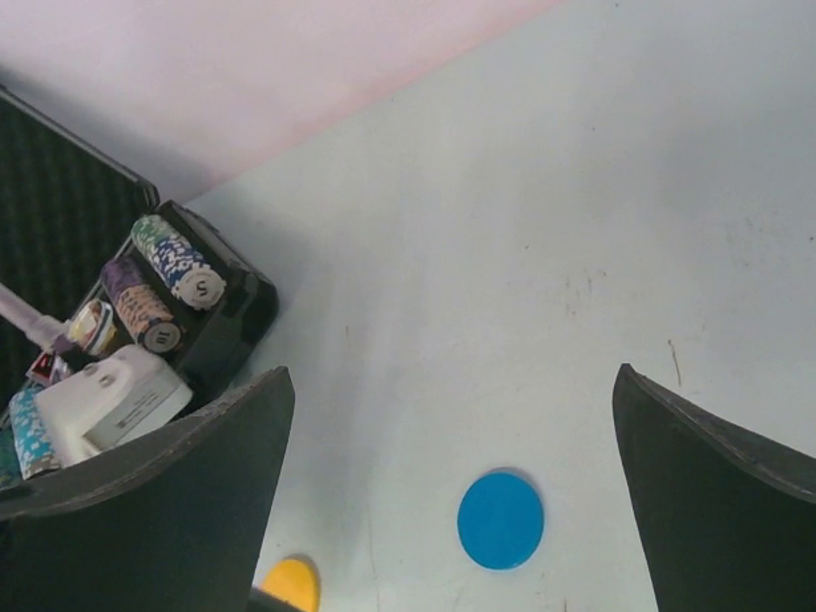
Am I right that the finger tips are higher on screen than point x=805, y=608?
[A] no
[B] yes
B
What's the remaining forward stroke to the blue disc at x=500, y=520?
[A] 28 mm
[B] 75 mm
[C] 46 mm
A
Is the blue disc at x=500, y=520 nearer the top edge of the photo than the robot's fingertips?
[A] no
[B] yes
A
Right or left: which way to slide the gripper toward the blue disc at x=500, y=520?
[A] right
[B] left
A
